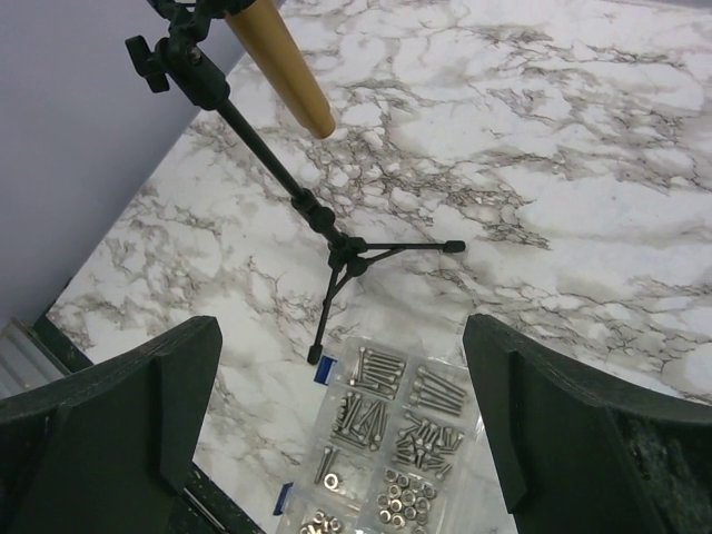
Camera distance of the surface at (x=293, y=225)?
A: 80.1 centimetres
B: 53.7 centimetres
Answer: B: 53.7 centimetres
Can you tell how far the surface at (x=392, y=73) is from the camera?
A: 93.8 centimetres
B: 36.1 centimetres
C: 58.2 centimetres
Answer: C: 58.2 centimetres
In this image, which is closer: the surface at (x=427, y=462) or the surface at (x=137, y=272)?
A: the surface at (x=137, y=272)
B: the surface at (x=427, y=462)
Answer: B: the surface at (x=427, y=462)
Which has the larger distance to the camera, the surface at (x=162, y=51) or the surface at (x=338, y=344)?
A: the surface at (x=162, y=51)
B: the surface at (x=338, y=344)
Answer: B: the surface at (x=338, y=344)
